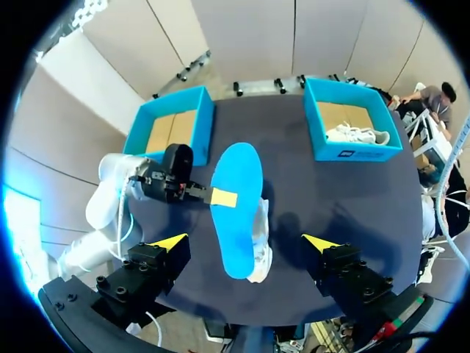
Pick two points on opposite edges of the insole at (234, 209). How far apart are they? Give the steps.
Real size ≈ 7.7 cm
Edges: (210, 207), (256, 212)
Apparent size = sqrt((256 - 210)^2 + (212 - 207)^2) = 46 px
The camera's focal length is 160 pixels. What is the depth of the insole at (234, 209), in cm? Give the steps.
Depth = focal length * real size / apparent size = 160 * 7.7 / 46 = 26.8 cm
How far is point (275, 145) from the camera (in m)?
0.56
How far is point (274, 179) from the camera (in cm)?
53.3
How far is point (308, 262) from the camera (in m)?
0.10
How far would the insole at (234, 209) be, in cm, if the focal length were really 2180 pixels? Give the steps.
Depth = focal length * real size / apparent size = 2180 * 7.7 / 46 = 364.9 cm
